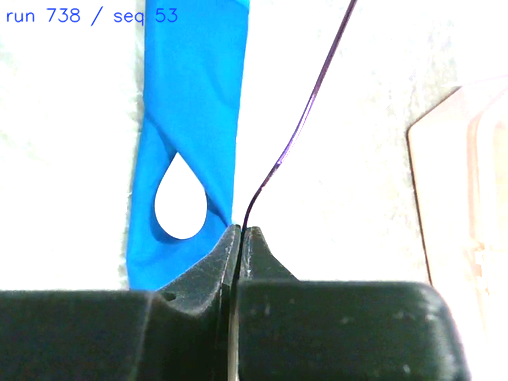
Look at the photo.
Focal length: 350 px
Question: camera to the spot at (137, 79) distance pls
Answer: 27.0 centimetres

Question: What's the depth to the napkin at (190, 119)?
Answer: 27.3 centimetres

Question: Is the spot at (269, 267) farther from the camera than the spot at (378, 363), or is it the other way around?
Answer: The spot at (269, 267)

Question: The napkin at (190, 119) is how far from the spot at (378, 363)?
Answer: 26.1 centimetres

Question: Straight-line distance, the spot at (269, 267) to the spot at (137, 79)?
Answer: 22.8 centimetres

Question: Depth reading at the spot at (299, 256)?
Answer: 40.4 centimetres

